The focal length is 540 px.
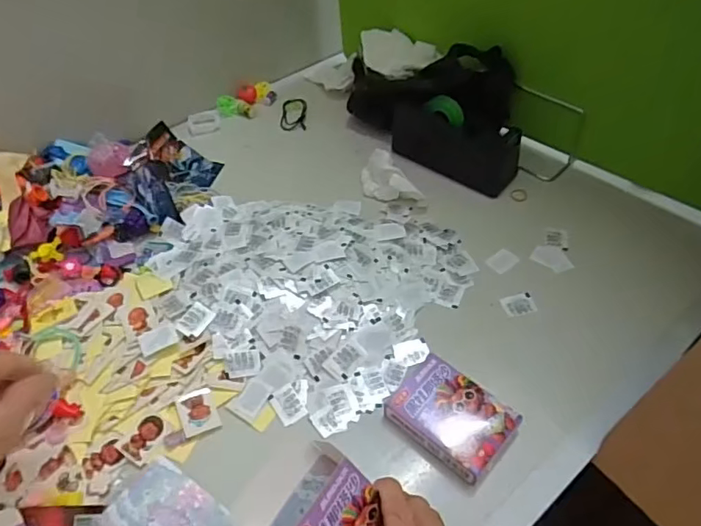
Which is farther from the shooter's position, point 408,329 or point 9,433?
point 408,329

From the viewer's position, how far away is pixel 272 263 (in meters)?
0.528

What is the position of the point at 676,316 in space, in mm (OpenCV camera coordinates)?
(308, 51, 511)

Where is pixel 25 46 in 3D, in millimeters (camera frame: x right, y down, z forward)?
(-421, -280, 700)

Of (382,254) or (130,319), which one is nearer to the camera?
(130,319)

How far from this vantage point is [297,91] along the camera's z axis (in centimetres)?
76.5

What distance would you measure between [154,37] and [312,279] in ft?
1.622

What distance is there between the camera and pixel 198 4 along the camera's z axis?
775 millimetres

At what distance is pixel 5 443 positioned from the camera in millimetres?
302

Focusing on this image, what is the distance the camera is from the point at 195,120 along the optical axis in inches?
28.58

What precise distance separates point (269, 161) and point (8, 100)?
351 mm

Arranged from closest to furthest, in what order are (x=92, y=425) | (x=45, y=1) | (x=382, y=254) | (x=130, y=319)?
1. (x=92, y=425)
2. (x=130, y=319)
3. (x=382, y=254)
4. (x=45, y=1)

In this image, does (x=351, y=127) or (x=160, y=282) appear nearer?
(x=160, y=282)

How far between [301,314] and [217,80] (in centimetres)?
47.3

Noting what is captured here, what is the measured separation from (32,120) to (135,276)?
350mm

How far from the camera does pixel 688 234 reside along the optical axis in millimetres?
577

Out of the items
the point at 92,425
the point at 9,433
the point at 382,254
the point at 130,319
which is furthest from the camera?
the point at 382,254

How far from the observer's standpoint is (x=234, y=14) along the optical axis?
786 mm

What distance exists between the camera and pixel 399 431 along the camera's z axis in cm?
44.7

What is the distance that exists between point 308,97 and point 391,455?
0.505 meters

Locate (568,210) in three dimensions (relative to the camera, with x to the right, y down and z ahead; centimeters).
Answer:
(29.3, -7.1, 72.7)

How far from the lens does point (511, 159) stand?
0.618 meters

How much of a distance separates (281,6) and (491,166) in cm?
40.5
